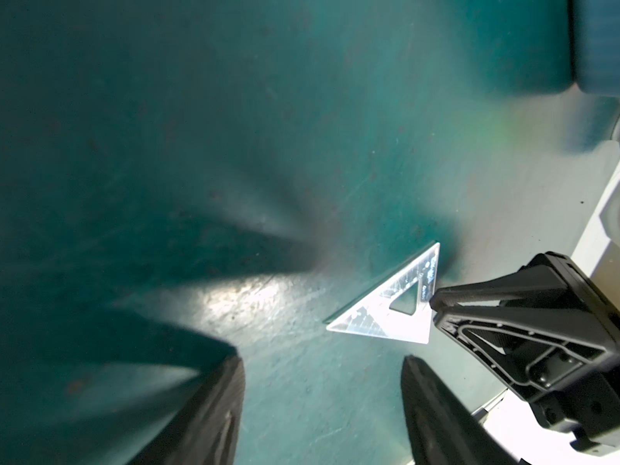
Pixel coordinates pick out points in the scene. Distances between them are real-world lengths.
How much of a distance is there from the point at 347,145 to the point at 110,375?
0.094 metres

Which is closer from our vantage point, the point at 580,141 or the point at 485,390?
the point at 580,141

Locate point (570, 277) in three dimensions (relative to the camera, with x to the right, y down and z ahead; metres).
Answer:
(0.171, 0.027, 0.161)

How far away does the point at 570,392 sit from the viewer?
0.478 feet

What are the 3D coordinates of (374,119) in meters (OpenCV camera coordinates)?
(0.024, -0.039, 0.094)

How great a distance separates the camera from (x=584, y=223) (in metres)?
0.487

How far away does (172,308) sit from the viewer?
0.076 m

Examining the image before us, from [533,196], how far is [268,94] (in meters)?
0.281

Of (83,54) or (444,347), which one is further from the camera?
(444,347)

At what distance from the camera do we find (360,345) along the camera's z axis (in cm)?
14.4

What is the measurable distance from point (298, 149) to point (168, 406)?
87 millimetres

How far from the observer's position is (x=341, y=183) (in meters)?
0.095

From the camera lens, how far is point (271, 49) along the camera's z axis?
0.067m

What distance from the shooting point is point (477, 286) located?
0.165 meters

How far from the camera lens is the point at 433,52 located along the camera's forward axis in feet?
0.325

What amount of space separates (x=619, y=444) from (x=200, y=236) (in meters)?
0.224

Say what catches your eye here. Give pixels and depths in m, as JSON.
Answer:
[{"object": "triangle", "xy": [363, 326], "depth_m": 0.138}]

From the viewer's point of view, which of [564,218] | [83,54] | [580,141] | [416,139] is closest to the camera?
[83,54]
